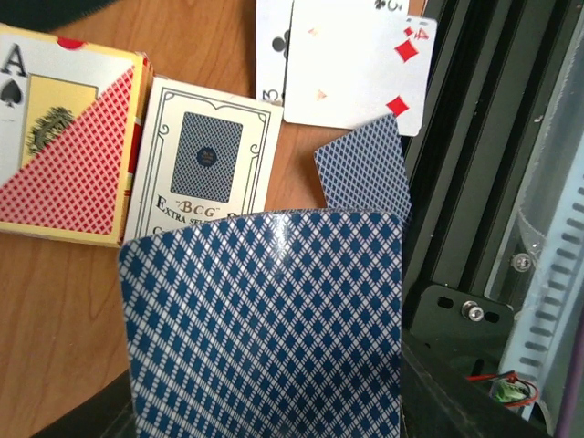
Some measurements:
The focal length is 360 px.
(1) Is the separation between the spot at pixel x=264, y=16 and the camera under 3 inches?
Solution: No
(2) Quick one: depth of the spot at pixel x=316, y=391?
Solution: Approximately 2.8 inches
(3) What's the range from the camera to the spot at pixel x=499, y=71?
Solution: Approximately 8.8 inches
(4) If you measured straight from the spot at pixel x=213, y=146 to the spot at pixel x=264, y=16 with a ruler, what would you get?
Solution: Approximately 2.9 inches
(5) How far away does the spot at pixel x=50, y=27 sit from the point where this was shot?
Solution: Approximately 6.9 inches
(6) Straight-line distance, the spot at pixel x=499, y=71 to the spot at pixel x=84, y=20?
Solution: Approximately 9.5 inches
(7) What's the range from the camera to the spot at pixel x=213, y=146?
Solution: Approximately 6.9 inches
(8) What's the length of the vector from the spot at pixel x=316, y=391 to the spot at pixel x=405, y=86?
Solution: Approximately 7.4 inches
